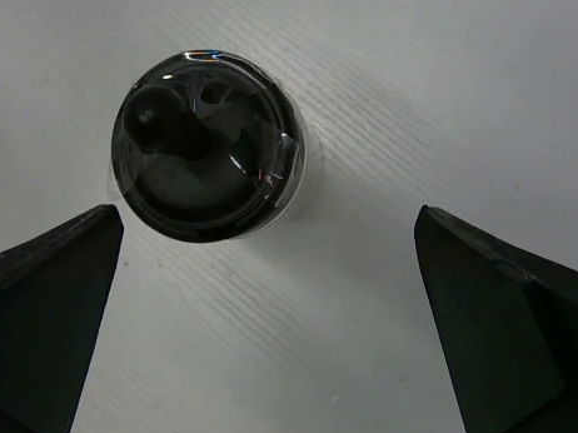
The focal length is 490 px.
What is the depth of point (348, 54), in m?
0.256
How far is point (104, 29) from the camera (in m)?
0.283
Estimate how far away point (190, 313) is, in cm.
26.1
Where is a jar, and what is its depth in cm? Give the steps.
Location: (204, 147)
Endpoints: (154, 68), (261, 228)
Span in the image = √((261 − 154)² + (228 − 68)²) = 192 px
Physical span ≈ 6.1 cm
Depth = focal length × physical span / span in the image = 490 × 6.1 / 192 = 15.6 cm
